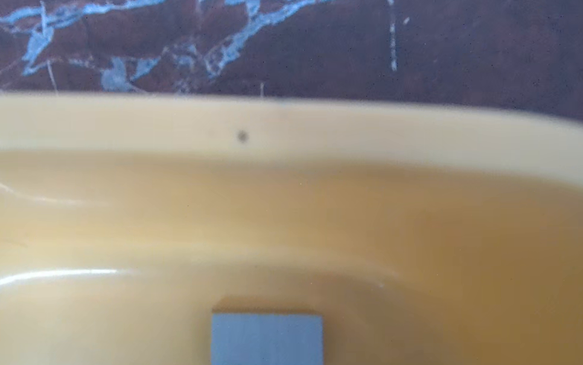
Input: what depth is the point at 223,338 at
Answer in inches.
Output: 3.6in
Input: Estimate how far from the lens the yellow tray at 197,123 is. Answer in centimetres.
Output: 4.0cm
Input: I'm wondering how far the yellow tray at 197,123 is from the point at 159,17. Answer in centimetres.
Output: 8.3cm
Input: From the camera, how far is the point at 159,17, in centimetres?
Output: 10.9cm
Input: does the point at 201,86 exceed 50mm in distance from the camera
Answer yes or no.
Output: yes
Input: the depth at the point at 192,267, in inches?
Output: 3.8in
